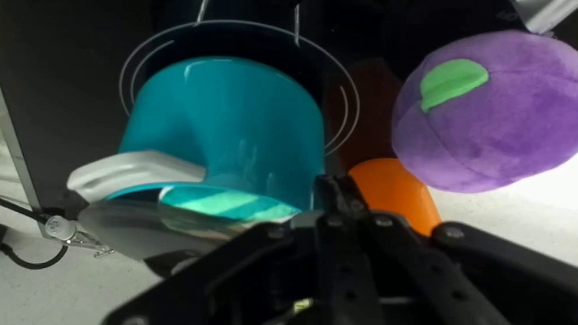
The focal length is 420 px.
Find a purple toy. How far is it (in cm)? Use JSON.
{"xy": [518, 113], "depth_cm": 15.0}
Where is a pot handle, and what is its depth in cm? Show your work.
Location: (137, 171)
Edges: (66, 185), (191, 162)
Apparent size = √((191 − 66)² + (185 − 162)²) = 127 px
Physical size ≈ 5.2 cm
Distance from the camera = focal length × physical size / apparent size = 420 × 5.2 / 127 = 17.2 cm
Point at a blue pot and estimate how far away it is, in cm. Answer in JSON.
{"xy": [223, 119], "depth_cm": 18.4}
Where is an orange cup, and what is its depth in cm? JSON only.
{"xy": [394, 191], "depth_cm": 26.0}
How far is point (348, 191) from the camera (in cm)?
15.0
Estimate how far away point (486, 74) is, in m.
0.15
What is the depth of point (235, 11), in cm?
19.2
